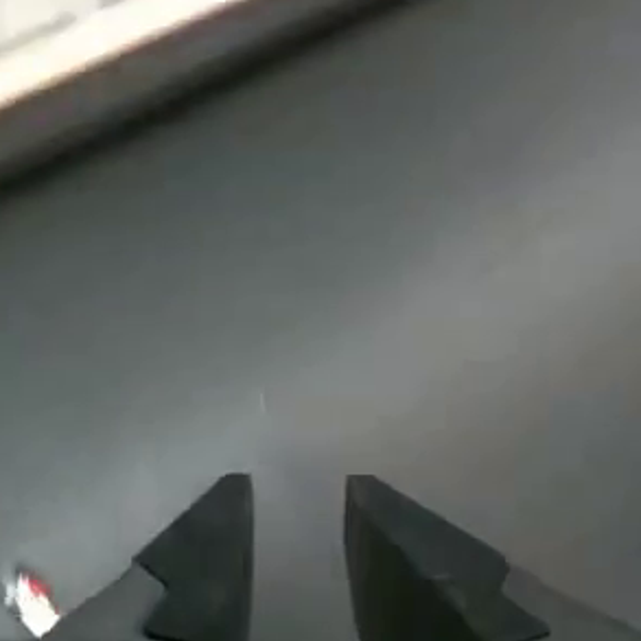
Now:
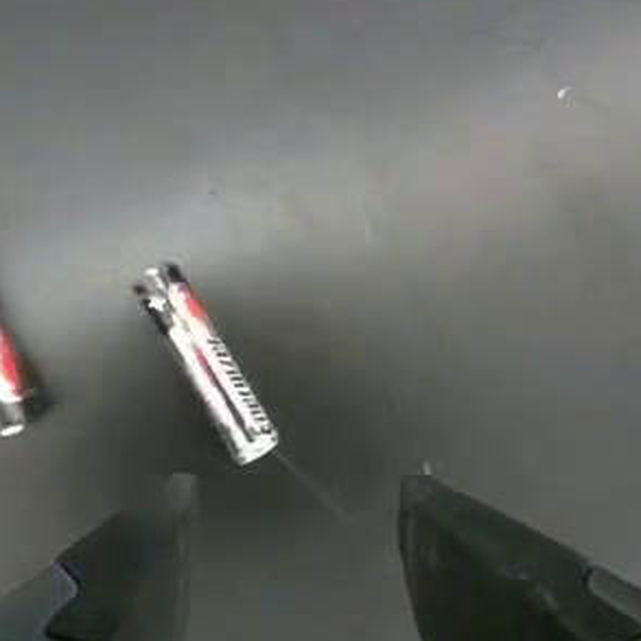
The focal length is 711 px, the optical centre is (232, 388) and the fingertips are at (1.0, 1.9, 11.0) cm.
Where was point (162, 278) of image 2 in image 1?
[13, 577]
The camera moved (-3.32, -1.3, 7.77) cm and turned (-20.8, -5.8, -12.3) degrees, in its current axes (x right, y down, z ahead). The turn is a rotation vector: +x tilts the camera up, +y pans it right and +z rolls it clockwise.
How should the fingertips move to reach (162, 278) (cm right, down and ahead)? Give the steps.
Match in image 1: (13, 577)
Lens distortion: small
Corrected for the turn = (13, 577) rotated by (20.8, 5.8, 12.3) degrees = (87, 274)
Shift in x = 87 − 162 = -75 px
Pixels from centre = 87 − 232 = -145 px
Depth = (focal length × move right − pixels from centre × move ahead) / shift = (711 × (-3.32) − (-145) × 7.77) / (-75) = (-2360.52 − (-1126.65)) / (-75) = -1233.87 / (-75) = 16.5 cm
Right of the camera = (x − centre x) × depth / focal length = (162 − 232) × 16.5 / 711 = -1.6 cm
Down from the camera = (y − centre y) × depth / focal length = (278 − 388) × 16.5 / 711 = -2.6 cm
From the fingertips = (right, down, depth) − fingertips = (-1.6, -2.6, 16.5) − (1.0, 1.9, 11.0) = (-2.6, -4.5, 5.5) cm
Between the fingers? no
